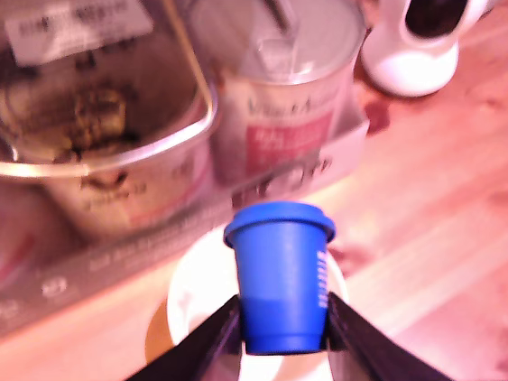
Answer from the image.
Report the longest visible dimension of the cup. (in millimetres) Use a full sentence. The overall length of the cup works out to 41 millimetres.
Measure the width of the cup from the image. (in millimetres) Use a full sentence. The width of the cup is 26 millimetres.
